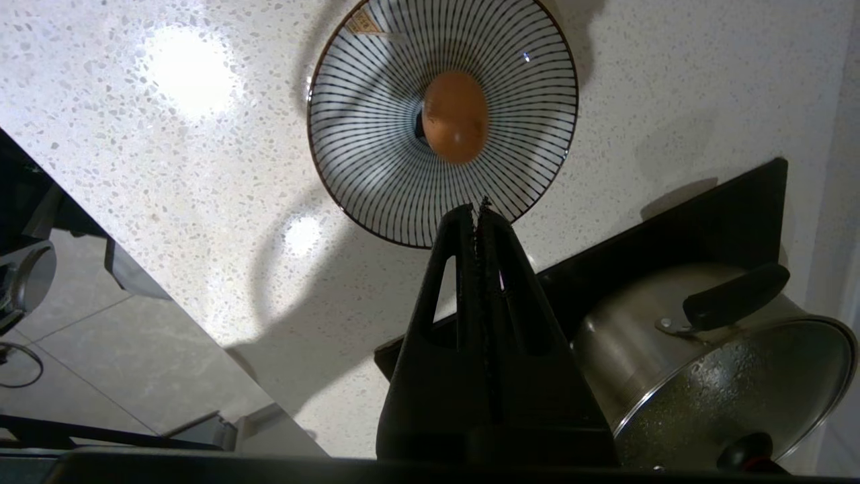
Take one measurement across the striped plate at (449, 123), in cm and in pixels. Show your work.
Physical span ≈ 18.7 cm
Endpoints: (308, 123), (574, 123)
Apparent span = 574 - 308 = 266 px
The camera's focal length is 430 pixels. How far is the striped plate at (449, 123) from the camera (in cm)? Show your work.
Distance from the camera = focal length * physical span / apparent span = 430 * 18.7 / 266 = 30.2 cm
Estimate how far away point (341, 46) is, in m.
0.266
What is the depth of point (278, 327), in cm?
36.4
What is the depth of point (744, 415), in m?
0.390
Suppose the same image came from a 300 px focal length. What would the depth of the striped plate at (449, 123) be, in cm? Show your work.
Distance from the camera = focal length * physical span / apparent span = 300 * 18.7 / 266 = 21.1 cm
